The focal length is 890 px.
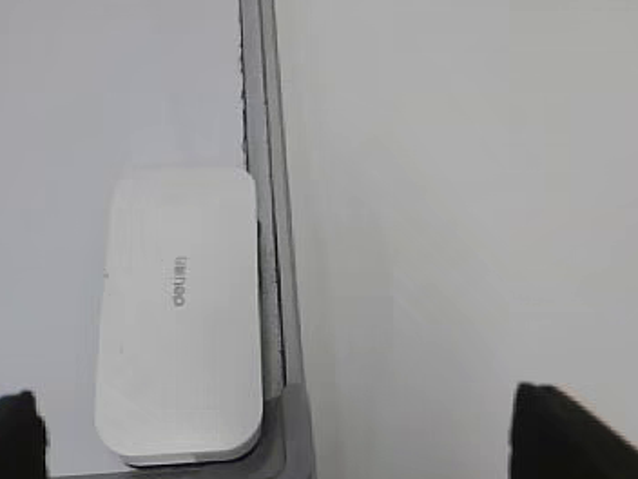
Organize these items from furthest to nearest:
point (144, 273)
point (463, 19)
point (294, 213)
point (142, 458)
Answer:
point (463, 19) > point (294, 213) > point (144, 273) > point (142, 458)

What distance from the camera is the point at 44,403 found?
35.3 cm

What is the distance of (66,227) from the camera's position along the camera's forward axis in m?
0.407

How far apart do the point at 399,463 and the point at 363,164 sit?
6.05 inches

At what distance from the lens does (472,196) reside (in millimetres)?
422

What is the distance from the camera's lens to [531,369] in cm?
36.7

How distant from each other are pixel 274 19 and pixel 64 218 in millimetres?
170

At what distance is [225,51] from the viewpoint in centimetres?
47.6

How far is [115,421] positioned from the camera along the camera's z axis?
1.029 ft

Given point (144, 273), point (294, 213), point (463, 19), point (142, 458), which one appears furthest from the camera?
point (463, 19)

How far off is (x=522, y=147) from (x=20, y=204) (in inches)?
9.56

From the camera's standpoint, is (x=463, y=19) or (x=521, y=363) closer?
(x=521, y=363)

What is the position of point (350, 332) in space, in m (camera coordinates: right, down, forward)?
(0.013, 0.040, 0.377)

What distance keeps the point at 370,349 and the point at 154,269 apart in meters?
0.096

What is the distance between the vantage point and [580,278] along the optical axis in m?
0.394

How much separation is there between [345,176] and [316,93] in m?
0.059

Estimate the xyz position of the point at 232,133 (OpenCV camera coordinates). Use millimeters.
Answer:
(-42, -52, 435)

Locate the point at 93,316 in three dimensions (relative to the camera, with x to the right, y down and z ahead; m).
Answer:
(-0.097, 0.033, 0.378)

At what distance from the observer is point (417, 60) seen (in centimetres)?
47.8

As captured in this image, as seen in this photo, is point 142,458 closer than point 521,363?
Yes

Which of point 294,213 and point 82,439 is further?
point 294,213

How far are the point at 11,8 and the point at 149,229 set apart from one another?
0.215 m

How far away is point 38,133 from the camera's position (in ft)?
1.455
